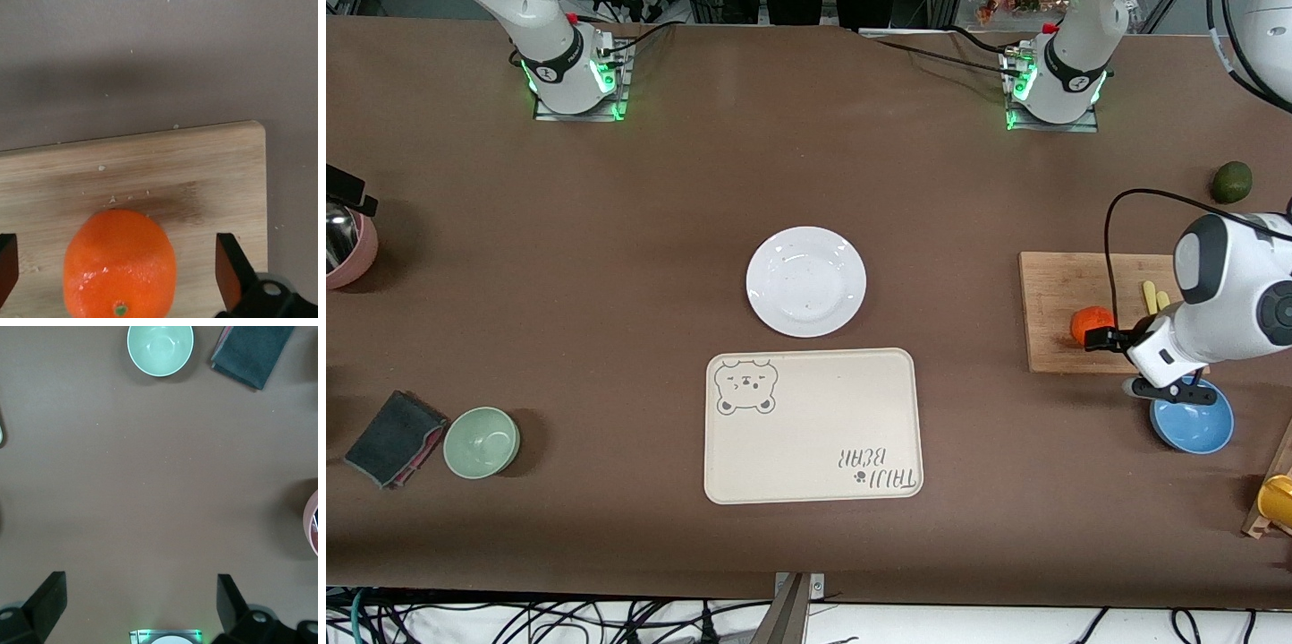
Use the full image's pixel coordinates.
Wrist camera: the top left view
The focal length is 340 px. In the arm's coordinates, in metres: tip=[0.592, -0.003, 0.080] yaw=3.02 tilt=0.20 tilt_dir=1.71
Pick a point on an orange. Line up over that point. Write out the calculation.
Orange: at (119, 262)
Going straight down, the gripper lands at: (118, 176)
Error right in the image: about 0.000 m
Error up in the image: about -0.027 m
Image right, in the arm's axes = (cos(yaw), sin(yaw)) = (cos(3.02), sin(3.02)) = (-0.993, 0.121)
Image up, in the arm's axes = (-sin(yaw), cos(yaw)) = (-0.121, -0.993)
Move = error right * image right + error up * image up = 0.000 * (-0.993, 0.121) + (-0.027) * (-0.121, -0.993) = (0.003, 0.027) m
Target = tip + move = (0.592, -0.003) + (0.003, 0.027) = (0.595, 0.024) m
Length of the move = sqrt(0.003^2 + 0.027^2) = 0.027 m
Already lined up (within 0.02 m)? 0.027 >= 0.02, so no
